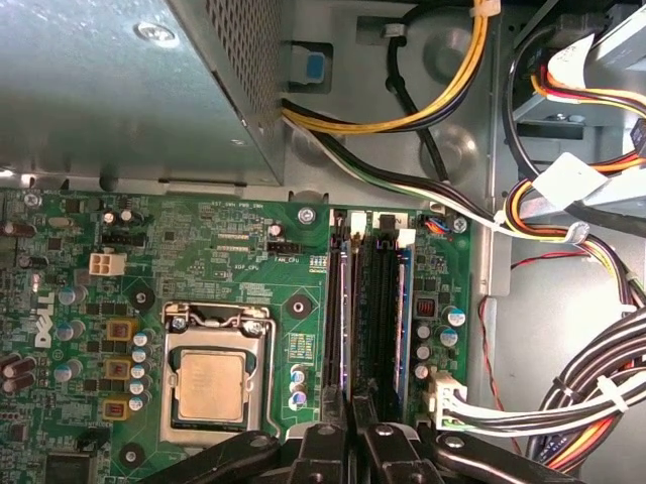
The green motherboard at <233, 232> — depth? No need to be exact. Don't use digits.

One hundred ninety-one millimetres

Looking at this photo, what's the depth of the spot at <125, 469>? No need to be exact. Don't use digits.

One hundred eighty-eight millimetres

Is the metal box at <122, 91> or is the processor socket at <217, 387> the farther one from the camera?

The processor socket

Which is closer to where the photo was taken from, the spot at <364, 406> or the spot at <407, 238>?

The spot at <364, 406>

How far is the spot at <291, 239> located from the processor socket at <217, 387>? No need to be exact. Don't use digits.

Seventy-six millimetres

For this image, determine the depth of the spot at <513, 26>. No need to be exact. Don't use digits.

One hundred ninety-eight millimetres

